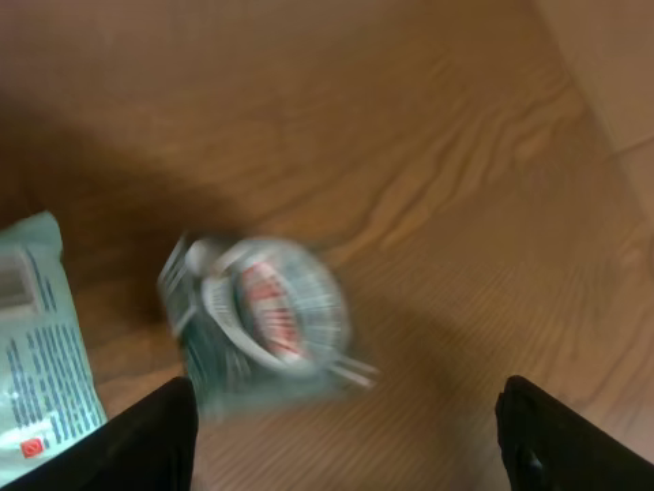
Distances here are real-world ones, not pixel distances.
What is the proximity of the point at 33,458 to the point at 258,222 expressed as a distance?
142 millimetres

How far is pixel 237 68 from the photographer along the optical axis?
0.890 feet

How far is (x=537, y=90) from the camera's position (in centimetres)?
52.3

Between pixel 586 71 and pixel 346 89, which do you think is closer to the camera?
pixel 346 89

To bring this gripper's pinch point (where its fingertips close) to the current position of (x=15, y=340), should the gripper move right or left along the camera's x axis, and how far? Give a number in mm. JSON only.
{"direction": "left", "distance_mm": 106}

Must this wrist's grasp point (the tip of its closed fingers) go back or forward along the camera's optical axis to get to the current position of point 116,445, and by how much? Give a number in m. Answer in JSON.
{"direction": "back", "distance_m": 0.030}

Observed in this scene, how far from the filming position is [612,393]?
410mm

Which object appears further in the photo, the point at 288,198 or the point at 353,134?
the point at 353,134

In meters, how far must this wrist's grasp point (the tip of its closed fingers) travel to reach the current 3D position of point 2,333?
0.121

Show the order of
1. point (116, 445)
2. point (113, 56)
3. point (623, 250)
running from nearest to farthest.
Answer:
point (116, 445) < point (113, 56) < point (623, 250)

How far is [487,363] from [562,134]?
0.348m

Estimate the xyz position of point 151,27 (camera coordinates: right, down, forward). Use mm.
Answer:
(-96, -120, 246)

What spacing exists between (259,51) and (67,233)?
167 millimetres

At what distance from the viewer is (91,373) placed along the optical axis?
0.594 feet

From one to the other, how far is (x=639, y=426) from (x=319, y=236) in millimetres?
395

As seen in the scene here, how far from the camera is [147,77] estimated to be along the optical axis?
23.6 cm

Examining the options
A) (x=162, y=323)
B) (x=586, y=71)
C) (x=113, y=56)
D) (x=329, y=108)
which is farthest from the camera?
(x=586, y=71)

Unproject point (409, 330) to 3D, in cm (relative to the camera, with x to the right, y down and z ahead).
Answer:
(5.4, 5.5, 28.5)

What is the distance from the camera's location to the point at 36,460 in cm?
14.4

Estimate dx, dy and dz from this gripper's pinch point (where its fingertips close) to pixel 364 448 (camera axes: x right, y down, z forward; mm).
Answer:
(18, 77, 145)

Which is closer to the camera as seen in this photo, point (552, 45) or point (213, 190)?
point (213, 190)

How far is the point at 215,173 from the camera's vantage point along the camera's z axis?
24.1 centimetres

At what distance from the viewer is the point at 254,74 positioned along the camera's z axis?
0.912 ft

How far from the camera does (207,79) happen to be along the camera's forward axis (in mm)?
256

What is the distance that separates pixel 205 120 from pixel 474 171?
24.4 cm

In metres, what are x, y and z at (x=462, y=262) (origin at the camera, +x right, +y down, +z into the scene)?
(0.105, 0.013, 0.339)

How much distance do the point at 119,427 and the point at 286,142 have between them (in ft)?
0.739
